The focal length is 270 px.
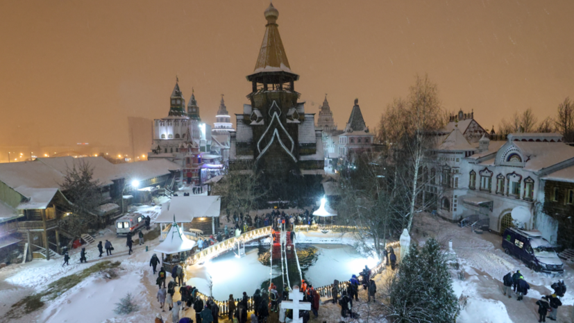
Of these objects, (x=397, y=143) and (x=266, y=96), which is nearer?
(x=397, y=143)

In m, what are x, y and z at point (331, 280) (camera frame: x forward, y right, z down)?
(13.65, 2.27, 6.08)

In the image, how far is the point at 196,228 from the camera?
19.8 m

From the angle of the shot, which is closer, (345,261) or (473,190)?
(345,261)

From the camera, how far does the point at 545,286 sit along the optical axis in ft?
39.4

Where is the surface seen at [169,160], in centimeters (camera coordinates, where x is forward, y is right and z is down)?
(5041, -2218, -13)

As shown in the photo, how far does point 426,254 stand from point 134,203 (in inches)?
1312

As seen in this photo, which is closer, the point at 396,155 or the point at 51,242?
the point at 51,242

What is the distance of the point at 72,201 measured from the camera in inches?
851

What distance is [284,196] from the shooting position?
2948cm

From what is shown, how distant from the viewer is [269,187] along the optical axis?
29156 mm

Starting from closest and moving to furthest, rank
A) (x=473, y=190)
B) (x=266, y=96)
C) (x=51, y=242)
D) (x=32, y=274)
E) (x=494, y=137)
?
(x=32, y=274) < (x=51, y=242) < (x=473, y=190) < (x=266, y=96) < (x=494, y=137)

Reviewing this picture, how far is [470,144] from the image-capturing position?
23.2m

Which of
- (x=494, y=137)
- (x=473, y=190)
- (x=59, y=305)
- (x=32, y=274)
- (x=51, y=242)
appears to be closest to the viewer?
(x=59, y=305)

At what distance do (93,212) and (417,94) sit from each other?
25.9m

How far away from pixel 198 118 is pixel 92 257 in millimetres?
62156

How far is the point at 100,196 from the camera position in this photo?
77.0 ft

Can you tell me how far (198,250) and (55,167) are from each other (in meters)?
20.3

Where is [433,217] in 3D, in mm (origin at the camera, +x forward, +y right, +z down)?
(24578, 13504, 5120)

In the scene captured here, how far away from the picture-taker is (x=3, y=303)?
11.8m

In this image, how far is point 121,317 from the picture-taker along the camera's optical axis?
399 inches

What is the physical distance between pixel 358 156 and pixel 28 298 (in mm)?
33958

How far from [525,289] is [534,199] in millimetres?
9628
